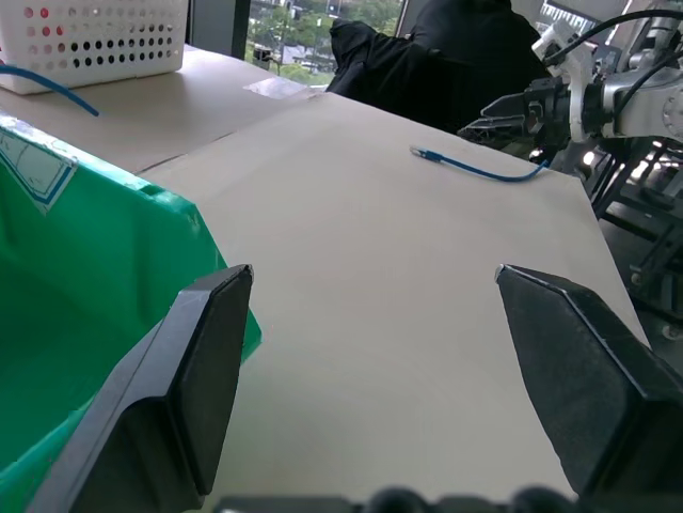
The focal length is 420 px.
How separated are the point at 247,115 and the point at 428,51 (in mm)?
484

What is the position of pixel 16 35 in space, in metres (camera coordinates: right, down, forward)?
(-0.269, -0.185, 0.343)

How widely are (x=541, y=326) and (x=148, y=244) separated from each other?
142 millimetres

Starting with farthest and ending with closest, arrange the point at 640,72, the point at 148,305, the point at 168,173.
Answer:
the point at 640,72, the point at 168,173, the point at 148,305

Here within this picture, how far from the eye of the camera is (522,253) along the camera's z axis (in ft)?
1.194

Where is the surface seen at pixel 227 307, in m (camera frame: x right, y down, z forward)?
(-0.022, 0.010, 0.083)

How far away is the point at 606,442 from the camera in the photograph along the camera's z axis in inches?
2.53

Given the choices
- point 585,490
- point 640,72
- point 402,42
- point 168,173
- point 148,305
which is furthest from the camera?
point 402,42

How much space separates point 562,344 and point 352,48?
84.3cm

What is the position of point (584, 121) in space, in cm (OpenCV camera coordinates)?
(25.2, -14.3, 43.2)

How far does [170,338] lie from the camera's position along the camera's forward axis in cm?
6.8

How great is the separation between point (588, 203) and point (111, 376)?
56.0cm

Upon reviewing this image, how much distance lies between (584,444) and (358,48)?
851mm

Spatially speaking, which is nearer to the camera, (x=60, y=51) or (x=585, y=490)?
(x=585, y=490)

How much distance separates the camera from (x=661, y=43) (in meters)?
0.387

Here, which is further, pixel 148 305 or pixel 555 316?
pixel 148 305

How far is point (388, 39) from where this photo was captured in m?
0.798

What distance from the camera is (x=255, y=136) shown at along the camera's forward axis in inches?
16.91

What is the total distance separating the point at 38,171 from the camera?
0.575ft

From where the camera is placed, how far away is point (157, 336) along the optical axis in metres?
0.069

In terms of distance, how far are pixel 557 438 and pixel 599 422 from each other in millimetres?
13

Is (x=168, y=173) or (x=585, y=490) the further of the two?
(x=168, y=173)

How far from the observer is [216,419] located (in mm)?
74
